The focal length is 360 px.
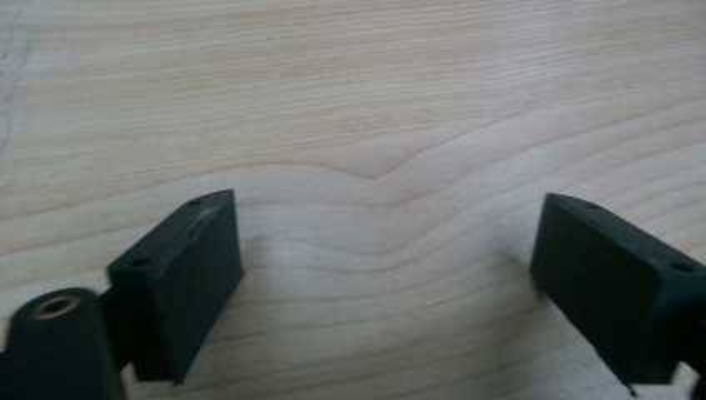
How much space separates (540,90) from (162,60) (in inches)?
5.51

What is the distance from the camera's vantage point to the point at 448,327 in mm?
94

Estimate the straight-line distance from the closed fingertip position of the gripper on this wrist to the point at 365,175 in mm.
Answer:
15

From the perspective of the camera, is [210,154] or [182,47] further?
[182,47]

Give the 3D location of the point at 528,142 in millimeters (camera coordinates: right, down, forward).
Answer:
(59, -19, 119)

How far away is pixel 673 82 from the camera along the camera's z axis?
130mm

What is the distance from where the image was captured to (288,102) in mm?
127

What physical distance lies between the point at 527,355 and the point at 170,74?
0.147 meters

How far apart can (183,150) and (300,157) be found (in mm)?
38

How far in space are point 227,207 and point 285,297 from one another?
0.099 ft

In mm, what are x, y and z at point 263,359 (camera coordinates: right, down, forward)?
(-22, 40, 90)

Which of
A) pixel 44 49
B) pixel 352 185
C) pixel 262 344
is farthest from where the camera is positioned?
pixel 44 49

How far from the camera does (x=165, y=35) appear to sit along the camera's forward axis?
0.464 ft

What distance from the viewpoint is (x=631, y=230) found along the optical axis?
0.067 m

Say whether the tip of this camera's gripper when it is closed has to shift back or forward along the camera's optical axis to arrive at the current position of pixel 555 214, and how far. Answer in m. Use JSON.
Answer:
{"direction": "back", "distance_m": 0.033}

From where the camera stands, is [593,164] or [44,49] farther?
[44,49]

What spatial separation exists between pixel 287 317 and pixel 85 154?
86 mm

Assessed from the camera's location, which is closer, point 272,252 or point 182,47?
point 272,252

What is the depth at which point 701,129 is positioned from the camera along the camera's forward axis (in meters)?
0.122

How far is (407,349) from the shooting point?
0.300ft

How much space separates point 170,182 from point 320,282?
0.188 ft

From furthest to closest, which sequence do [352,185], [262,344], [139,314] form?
[352,185] > [262,344] > [139,314]

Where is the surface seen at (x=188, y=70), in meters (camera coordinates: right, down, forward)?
(-0.060, -0.048, 0.133)

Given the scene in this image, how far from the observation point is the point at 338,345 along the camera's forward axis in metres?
0.092

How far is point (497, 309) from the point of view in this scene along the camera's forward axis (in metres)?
0.096

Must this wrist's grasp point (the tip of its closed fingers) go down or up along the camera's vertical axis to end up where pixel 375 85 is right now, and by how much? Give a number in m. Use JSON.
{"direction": "up", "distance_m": 0.048}

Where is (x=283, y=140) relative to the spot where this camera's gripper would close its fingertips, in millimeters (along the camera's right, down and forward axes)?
(-33, -26, 7)
